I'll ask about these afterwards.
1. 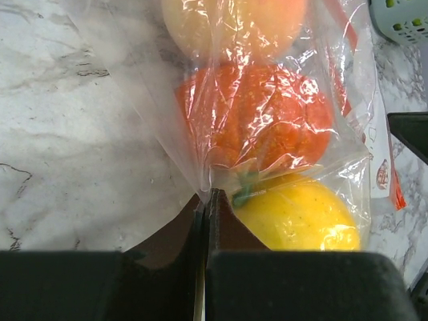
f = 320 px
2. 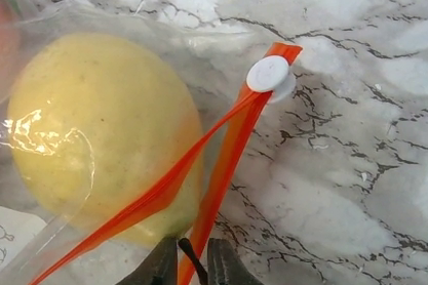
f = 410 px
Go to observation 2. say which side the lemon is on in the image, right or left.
left

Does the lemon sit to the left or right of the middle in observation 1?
right

